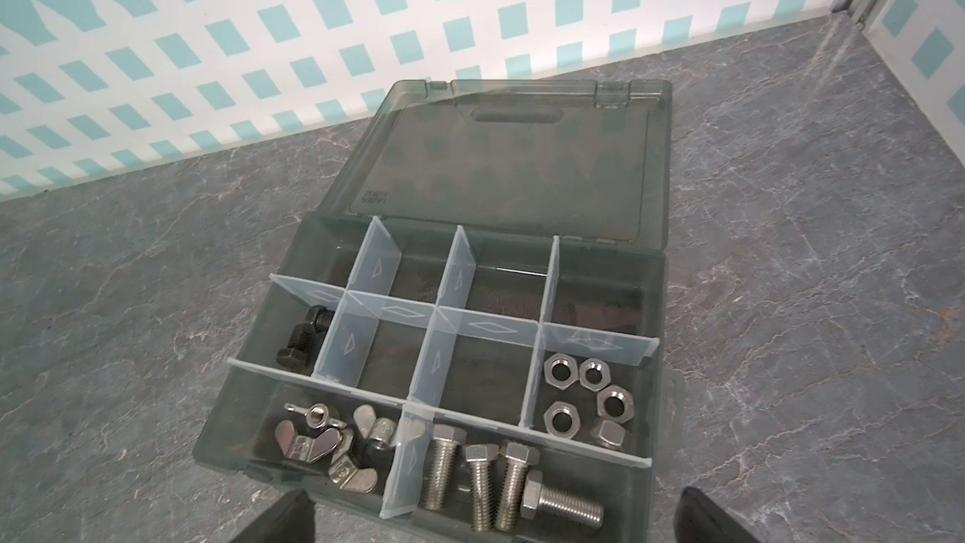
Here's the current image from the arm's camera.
Question: Reading the picture upward from its lower edge, which comes last, the silver nut near (613, 397) or the lid?
Answer: the lid

Question: If the gripper's lateral error is its position minus the silver nut near (613, 397)'s, with rightward positive in the camera view, is that error negative or positive?
Answer: negative

Question: Is the gripper's right side, from the camera's view, the side facing the silver nut near (613, 397)?
Answer: yes

